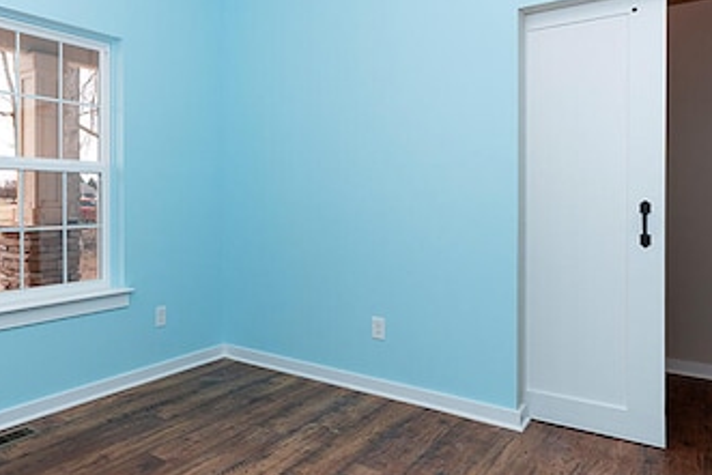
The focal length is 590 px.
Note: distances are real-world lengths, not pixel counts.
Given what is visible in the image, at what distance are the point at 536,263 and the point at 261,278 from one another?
1.68 metres

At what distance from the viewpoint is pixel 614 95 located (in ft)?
10.0

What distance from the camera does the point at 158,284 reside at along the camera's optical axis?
3.54 metres

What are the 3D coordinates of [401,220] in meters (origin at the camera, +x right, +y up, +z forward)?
(0.22, 0.10, 3.44)

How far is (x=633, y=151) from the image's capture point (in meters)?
3.02

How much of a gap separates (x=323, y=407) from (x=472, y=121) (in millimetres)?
1720

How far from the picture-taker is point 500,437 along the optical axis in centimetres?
307

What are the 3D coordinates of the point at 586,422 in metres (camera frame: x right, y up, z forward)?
(1.07, -0.90, 3.21)

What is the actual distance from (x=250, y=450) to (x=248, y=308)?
1.43 meters

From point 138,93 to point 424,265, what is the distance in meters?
1.95

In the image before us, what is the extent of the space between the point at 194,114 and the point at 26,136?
3.88 ft

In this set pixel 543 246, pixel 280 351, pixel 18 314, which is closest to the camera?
pixel 18 314

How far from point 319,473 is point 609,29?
244cm

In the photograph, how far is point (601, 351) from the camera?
3169 millimetres

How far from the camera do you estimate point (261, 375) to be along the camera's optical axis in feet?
12.3

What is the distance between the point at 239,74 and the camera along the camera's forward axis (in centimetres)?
392

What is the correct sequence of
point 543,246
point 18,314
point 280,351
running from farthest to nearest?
1. point 280,351
2. point 543,246
3. point 18,314

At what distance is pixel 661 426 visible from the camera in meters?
3.07

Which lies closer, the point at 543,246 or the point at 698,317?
the point at 543,246

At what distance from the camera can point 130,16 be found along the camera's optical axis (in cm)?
323

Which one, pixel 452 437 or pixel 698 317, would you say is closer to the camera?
pixel 452 437

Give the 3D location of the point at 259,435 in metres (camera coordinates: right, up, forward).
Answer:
(-0.49, -0.96, 2.85)
